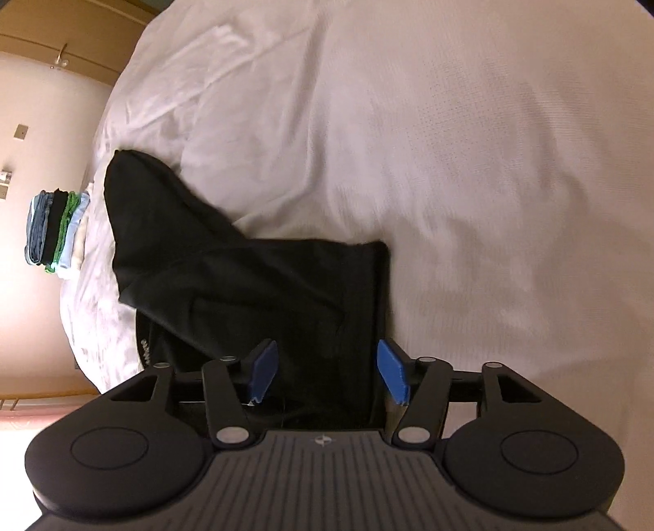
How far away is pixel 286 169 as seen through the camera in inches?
12.98

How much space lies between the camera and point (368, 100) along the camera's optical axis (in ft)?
0.833

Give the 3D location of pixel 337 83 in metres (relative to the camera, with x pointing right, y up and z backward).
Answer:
(0.010, 0.216, -0.286)

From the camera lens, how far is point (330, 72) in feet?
0.965

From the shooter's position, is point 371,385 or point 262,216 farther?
point 262,216

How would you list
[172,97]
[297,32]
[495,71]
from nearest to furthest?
1. [495,71]
2. [297,32]
3. [172,97]

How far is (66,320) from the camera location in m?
0.736

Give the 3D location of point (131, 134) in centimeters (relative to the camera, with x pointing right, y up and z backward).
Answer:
(-50.7, 37.5, -60.2)

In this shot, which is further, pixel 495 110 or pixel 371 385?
pixel 371 385

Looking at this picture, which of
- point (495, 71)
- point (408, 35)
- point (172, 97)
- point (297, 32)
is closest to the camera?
point (495, 71)

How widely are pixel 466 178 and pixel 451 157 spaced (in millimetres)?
20

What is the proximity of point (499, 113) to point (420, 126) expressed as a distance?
0.068 metres

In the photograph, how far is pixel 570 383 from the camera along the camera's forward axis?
0.537 feet

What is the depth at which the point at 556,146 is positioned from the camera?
15.2cm

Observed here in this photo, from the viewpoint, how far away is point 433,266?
0.236 meters

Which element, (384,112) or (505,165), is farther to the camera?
(384,112)

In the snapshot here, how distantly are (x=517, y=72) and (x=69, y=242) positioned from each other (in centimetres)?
109.7

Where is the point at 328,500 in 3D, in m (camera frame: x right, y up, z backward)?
(0.000, -0.037, -0.042)

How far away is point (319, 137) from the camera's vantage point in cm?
30.3

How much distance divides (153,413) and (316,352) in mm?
212

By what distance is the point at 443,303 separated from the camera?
228 mm

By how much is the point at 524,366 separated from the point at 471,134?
0.177 metres

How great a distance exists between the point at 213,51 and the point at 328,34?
33.0 centimetres
